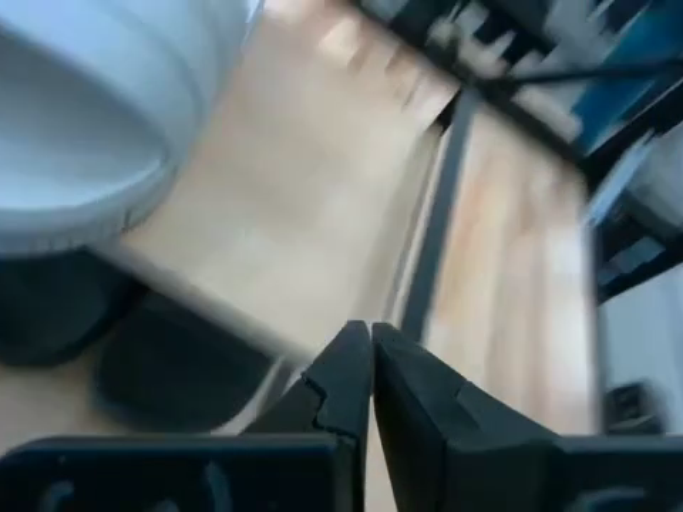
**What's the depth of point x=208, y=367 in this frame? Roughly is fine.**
Approximately 11 in

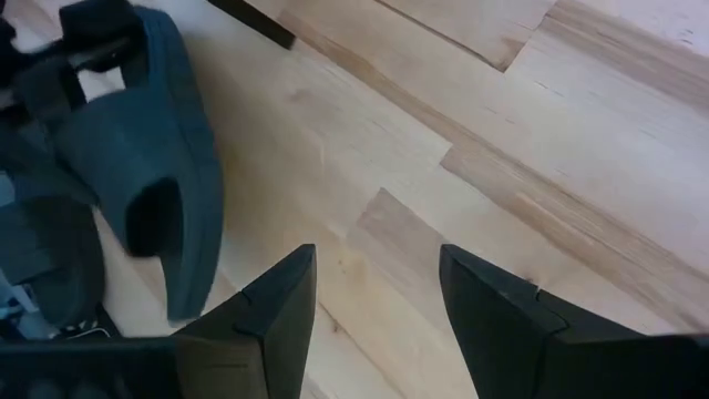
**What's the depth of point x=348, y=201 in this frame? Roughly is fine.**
Approximately 9 in

